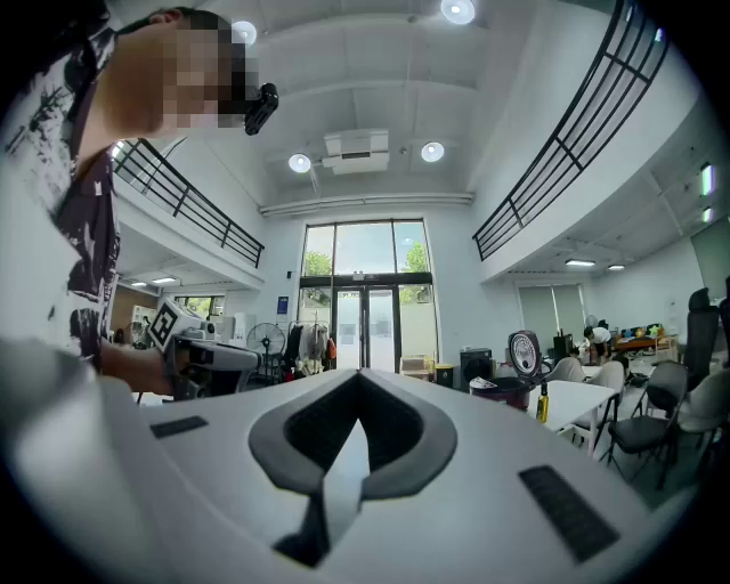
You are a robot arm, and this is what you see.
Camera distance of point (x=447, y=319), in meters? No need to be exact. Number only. 3.8
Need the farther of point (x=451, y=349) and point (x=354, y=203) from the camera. point (x=354, y=203)
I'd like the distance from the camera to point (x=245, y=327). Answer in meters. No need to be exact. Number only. 3.8
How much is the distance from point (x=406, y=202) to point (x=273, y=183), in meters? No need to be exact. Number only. 4.3
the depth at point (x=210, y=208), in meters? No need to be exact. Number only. 2.9
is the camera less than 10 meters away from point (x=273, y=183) yes
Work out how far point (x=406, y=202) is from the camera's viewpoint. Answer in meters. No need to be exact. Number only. 4.6
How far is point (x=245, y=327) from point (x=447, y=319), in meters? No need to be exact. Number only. 5.0
